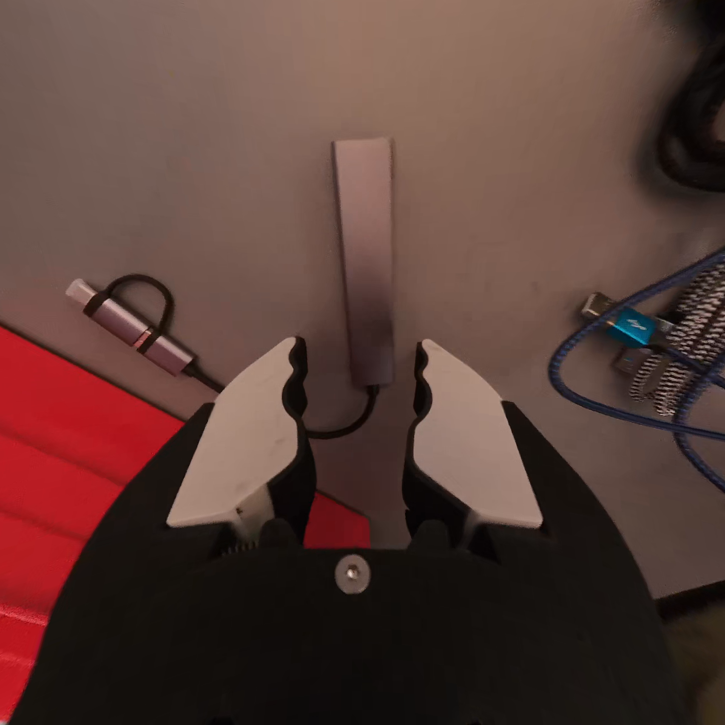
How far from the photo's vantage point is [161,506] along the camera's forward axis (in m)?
0.064

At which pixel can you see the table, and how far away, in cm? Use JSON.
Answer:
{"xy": [156, 137], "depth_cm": 11.4}

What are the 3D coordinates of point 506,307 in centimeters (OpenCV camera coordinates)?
(6.7, -2.6, 14.2)

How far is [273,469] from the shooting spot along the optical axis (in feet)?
0.234

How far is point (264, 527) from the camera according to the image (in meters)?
0.059

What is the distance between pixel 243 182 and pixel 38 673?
0.457 feet

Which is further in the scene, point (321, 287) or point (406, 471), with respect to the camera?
point (321, 287)

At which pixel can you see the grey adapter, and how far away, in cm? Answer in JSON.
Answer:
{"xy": [133, 325], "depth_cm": 14.8}

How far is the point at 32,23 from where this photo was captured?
3.91 inches

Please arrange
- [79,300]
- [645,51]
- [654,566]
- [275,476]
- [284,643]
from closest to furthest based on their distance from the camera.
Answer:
1. [284,643]
2. [275,476]
3. [645,51]
4. [79,300]
5. [654,566]

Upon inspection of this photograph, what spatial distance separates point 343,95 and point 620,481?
0.862 ft

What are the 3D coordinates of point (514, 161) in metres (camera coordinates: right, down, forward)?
(0.056, -0.075, 0.113)

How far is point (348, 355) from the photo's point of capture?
16.0 cm

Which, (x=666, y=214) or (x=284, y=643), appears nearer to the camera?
(x=284, y=643)

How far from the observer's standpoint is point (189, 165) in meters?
0.119

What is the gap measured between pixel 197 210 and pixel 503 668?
0.529ft

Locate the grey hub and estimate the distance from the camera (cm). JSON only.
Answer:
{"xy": [367, 259], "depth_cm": 13.0}

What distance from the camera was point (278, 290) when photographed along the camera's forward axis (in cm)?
14.3

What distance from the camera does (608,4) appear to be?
0.300ft

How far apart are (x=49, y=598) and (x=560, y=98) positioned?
9.42 inches
